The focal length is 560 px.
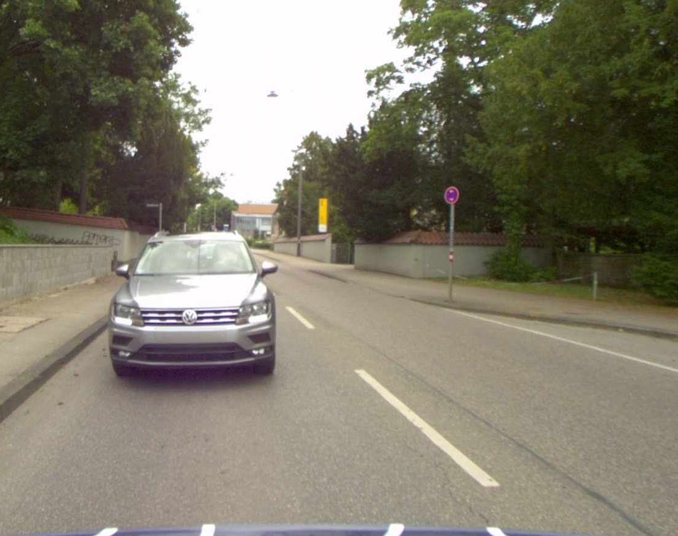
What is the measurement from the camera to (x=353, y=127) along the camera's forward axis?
28570 millimetres

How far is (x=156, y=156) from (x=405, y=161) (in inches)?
497

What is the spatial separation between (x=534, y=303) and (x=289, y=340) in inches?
378

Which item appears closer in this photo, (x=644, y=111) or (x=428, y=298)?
(x=644, y=111)

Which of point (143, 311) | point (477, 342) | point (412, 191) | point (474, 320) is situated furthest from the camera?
point (412, 191)

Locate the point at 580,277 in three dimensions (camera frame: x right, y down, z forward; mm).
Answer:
(9029, 324, 25039)

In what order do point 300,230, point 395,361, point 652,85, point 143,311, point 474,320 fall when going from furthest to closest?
point 300,230
point 652,85
point 474,320
point 395,361
point 143,311

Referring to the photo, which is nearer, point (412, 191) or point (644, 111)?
point (644, 111)

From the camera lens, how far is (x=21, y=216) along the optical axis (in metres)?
20.8

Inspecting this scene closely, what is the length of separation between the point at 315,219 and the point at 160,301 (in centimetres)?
4678

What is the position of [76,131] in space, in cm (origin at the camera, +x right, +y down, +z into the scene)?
(-942, -489, 1818)

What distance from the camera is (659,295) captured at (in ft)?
52.5

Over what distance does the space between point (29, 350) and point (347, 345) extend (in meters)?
4.61

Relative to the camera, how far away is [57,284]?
12.9m

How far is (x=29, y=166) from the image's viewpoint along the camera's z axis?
16729 millimetres

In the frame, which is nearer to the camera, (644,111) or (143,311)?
(143,311)

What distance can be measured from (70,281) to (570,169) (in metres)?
13.7

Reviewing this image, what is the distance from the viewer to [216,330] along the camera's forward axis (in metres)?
5.46

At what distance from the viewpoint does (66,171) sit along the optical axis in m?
17.9

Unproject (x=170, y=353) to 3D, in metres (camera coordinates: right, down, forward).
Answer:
(-1.68, 0.83, 5.23)

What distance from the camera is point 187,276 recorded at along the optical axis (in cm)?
792

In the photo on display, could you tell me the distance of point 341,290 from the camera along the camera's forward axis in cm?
1938

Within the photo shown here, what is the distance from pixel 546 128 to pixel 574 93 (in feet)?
4.76
